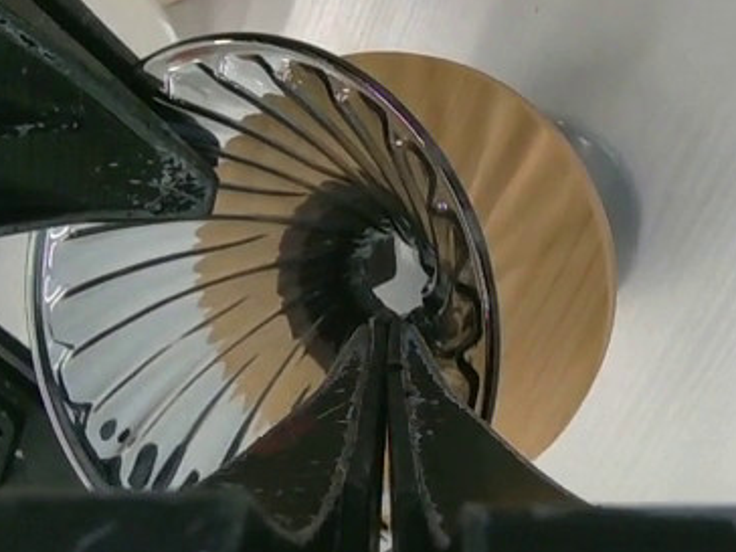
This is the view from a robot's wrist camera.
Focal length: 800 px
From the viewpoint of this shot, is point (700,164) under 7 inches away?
No
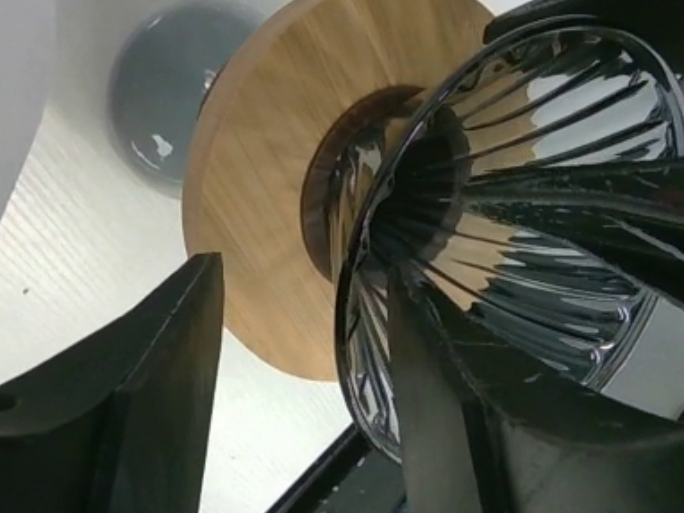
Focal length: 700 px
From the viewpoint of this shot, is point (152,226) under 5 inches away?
No
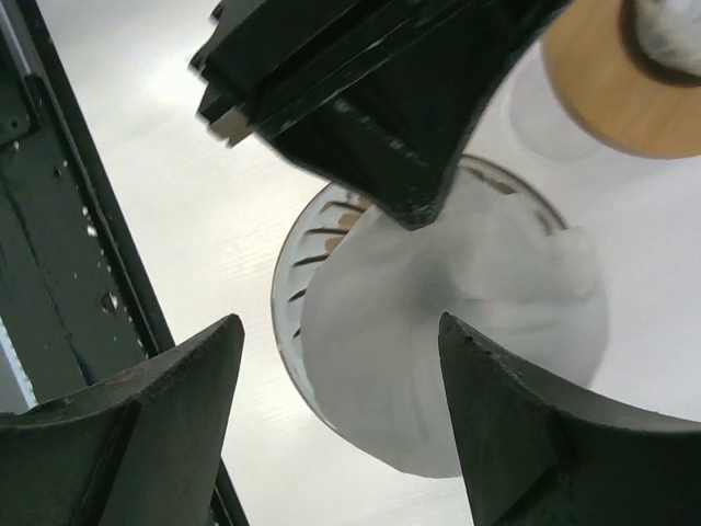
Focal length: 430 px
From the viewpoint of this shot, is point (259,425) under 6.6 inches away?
No
